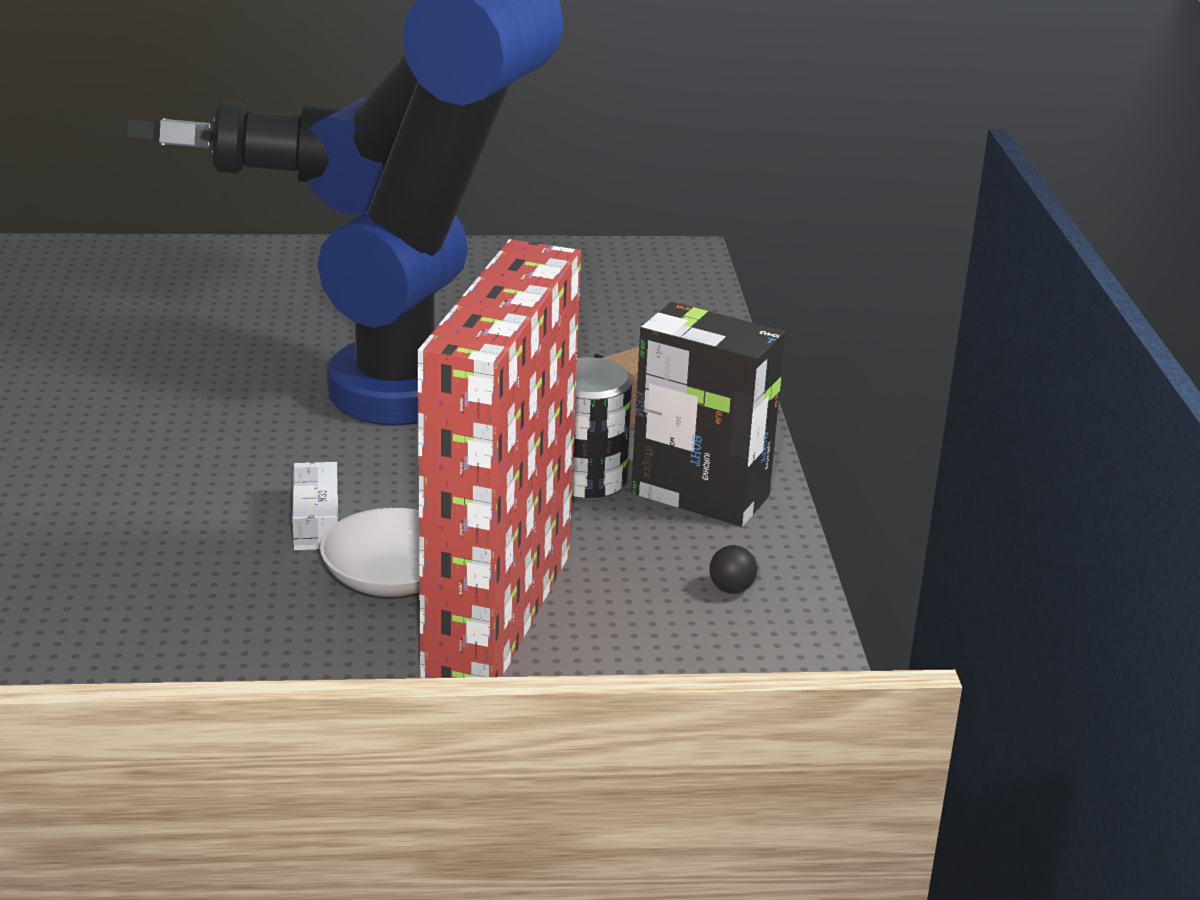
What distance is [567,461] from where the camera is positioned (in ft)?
5.178

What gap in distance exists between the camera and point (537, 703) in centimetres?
127.6

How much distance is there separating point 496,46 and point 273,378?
46.7 centimetres

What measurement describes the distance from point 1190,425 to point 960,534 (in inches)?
28.34

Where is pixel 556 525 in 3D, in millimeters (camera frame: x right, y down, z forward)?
(-36, 62, 1579)

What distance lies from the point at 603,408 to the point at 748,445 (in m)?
0.130

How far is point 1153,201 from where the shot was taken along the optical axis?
4784 mm

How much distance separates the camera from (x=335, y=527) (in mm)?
1611

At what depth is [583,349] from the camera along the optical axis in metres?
1.982

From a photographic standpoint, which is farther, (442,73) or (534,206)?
(534,206)

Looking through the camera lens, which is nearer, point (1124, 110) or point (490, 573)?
point (490, 573)

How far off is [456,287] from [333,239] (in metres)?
0.348

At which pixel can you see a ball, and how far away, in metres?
(733, 569), 1.580 metres

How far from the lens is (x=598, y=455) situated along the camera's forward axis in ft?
5.565

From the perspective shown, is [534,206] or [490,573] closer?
[490,573]

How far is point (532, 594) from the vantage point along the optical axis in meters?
1.539

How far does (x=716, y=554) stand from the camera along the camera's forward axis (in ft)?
5.228

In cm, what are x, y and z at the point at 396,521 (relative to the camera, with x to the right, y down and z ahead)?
(-17.3, 6.1, 164.0)
